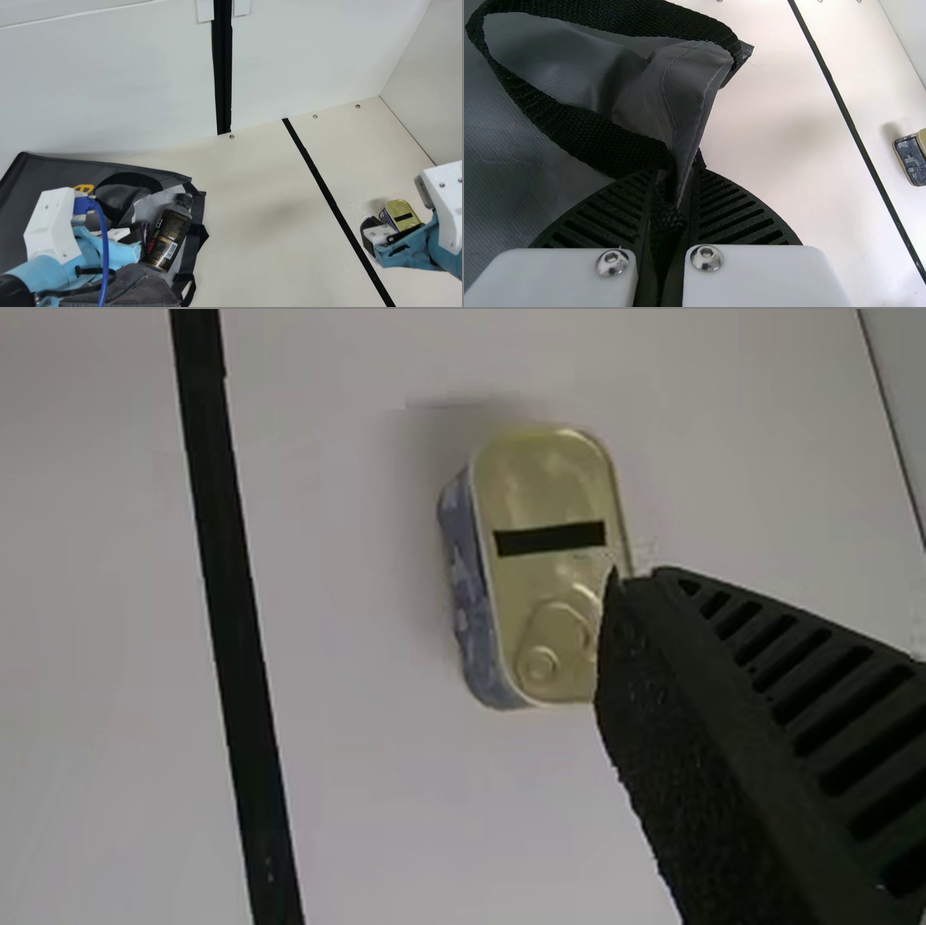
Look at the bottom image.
Side to side, the width of the tin seen at (545, 565) is about 6.6 cm.
End to end, the tin seen at (545, 565) spans about 10.0 cm.
